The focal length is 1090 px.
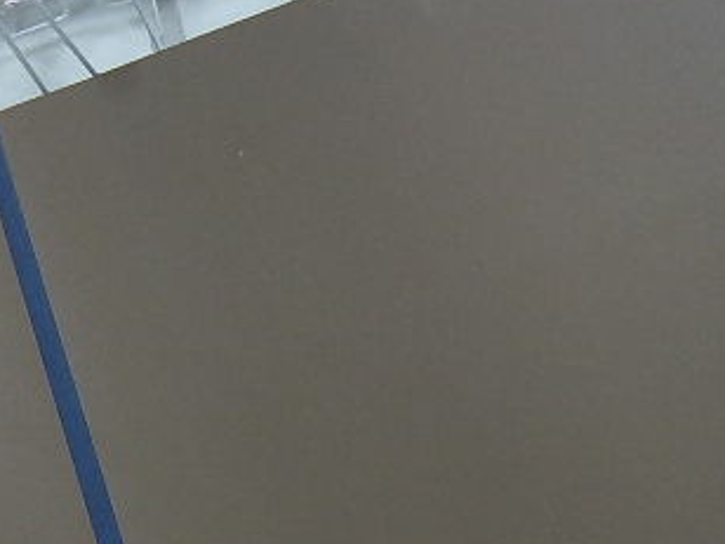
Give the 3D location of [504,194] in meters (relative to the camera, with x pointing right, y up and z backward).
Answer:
(0.063, 0.034, -0.482)

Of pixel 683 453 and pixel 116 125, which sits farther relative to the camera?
pixel 116 125

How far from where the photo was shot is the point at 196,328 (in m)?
0.476

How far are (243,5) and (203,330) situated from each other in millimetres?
251

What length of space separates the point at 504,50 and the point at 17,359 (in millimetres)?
256

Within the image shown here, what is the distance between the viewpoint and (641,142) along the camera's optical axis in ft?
1.587

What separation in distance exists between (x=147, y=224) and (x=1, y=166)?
0.077 metres

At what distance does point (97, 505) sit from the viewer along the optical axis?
0.452 metres

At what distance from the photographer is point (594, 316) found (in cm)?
45.6

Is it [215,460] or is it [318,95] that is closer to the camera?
[215,460]

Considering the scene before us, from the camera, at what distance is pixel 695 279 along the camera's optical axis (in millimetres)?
457

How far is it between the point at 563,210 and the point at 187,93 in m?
0.182

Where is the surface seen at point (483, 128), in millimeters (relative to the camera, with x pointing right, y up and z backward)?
(55, 64, -496)

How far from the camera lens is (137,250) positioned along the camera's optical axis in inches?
19.41

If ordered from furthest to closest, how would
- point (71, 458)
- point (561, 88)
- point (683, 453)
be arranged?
point (561, 88) > point (71, 458) > point (683, 453)

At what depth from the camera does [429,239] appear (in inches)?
18.85

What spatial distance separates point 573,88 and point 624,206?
6.2 cm

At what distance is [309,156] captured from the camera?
1.643 feet

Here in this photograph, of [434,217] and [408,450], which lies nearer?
[408,450]

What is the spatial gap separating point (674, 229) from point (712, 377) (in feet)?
0.222

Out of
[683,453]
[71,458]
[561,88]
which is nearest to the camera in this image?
[683,453]

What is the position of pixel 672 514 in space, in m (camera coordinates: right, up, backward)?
(0.122, -0.096, -0.421)

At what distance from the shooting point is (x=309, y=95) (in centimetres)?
51.3
